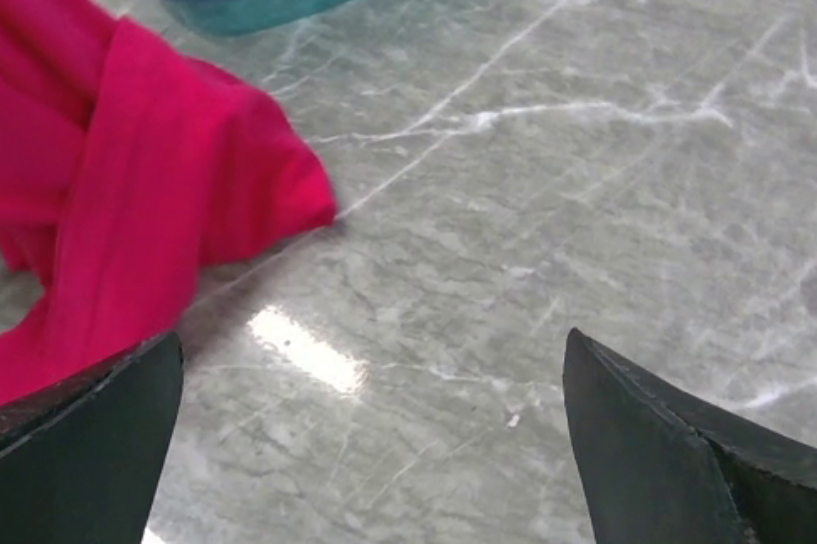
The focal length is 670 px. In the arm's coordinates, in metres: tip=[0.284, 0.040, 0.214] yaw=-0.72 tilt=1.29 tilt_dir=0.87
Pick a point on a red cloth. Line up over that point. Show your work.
Red cloth: at (17, 120)
Spot straight below the gripper: (414, 466)
Offset right in the picture ≈ -0.200 m
Offset up in the picture ≈ 0.163 m
Picture right, in the arm's axes = (cos(yaw), sin(yaw)) = (cos(-0.72), sin(-0.72)) = (0.752, -0.659)
Picture up, in the arm's axes = (-sin(yaw), cos(yaw)) = (0.659, 0.752)
Move = offset right × picture right + offset up × picture up = -0.200 × (0.752, -0.659) + 0.163 × (0.659, 0.752) = (-0.043, 0.254) m
Target = tip + move = (0.284, 0.040) + (-0.043, 0.254) = (0.241, 0.294) m
Distance to move = √((-0.043)² + 0.254²) = 0.258 m
Lined up before moving (within 0.02 m)? 0.258 ≥ 0.02, so no
